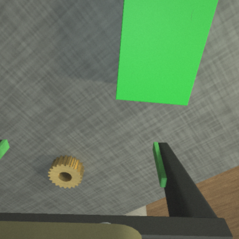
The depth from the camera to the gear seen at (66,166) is 19.4 centimetres.
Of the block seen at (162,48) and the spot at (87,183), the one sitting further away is the spot at (87,183).
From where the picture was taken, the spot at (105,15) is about 13.7 centimetres away.
